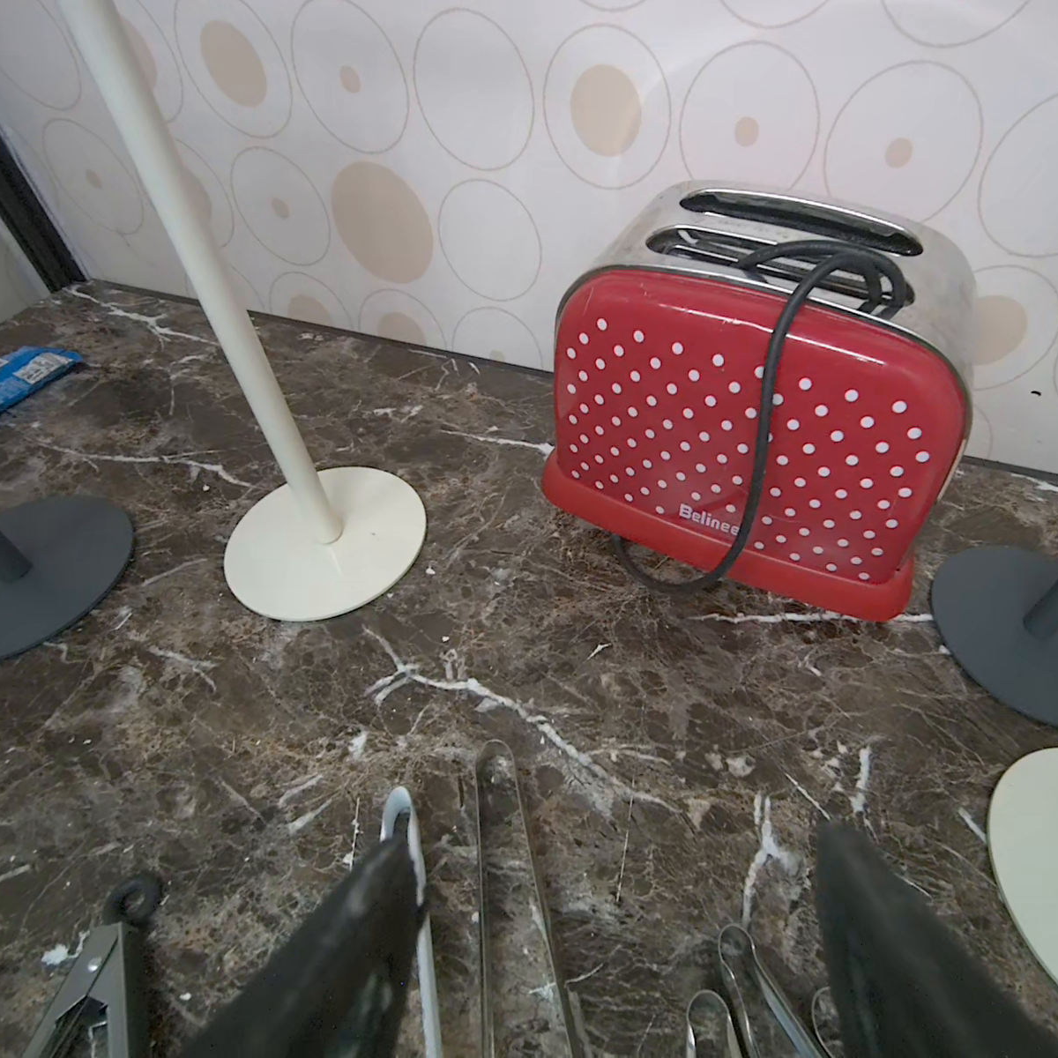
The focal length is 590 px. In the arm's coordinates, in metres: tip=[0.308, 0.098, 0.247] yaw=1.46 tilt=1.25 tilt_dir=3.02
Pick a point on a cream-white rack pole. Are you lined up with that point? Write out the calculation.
Cream-white rack pole: pixel (322, 545)
Spot straight below the gripper: (599, 1052)
Gap right in the image ≈ -0.212 m
Gap up in the image ≈ 0.265 m
Image right, in the arm's axes = (cos(yaw), sin(yaw)) = (cos(1.46), sin(1.46)) = (0.111, 0.994)
Image up, in the arm's axes = (-sin(yaw), cos(yaw)) = (-0.994, 0.111)
Move = gap right × image right + gap up × image up = -0.212 × (0.111, 0.994) + 0.265 × (-0.994, 0.111) = (-0.287, -0.181) m
Goal = tip + move = (0.308, 0.098) + (-0.287, -0.181) = (0.021, -0.083) m
Distance to move = √((-0.287)² + (-0.181)²) = 0.339 m
Lined up (within 0.02 m)? 0.339 ≥ 0.02, so no
